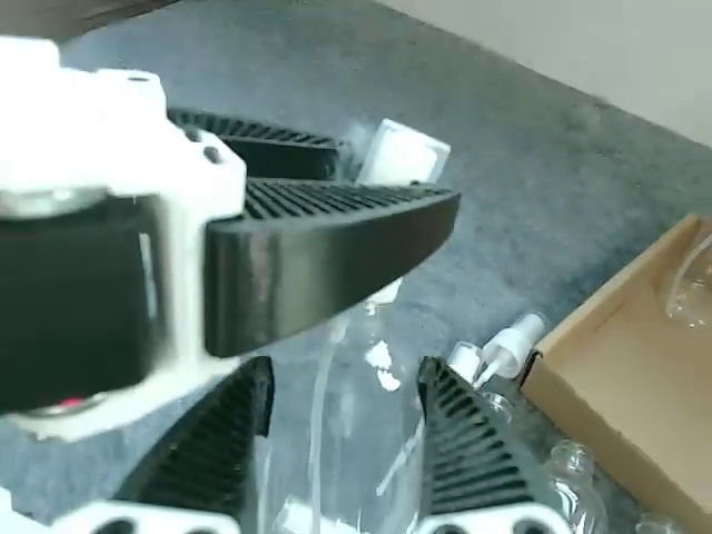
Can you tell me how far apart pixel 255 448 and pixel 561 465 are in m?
0.21

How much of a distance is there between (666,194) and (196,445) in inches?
16.52

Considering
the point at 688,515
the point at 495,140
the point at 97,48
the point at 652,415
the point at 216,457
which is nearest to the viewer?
the point at 216,457

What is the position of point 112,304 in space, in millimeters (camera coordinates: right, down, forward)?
(-36, 5, 70)

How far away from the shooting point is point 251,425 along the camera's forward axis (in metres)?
0.10

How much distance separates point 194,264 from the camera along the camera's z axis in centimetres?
7.5

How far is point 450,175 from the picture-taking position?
1.382 feet

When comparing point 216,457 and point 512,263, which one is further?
point 512,263

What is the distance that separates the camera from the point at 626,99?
455 millimetres

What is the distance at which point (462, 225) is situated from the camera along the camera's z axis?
0.38 meters

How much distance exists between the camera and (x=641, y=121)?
1.525ft

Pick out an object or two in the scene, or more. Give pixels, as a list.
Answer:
- clear bottle [347, 445]

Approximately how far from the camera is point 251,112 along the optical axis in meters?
0.49

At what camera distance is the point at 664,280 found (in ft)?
1.07

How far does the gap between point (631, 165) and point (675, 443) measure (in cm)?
24.8

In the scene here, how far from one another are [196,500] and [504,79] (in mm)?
526

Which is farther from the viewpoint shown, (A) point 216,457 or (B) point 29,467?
(B) point 29,467

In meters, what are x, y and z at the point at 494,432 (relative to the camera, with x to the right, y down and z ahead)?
(0.023, 0.031, 0.094)
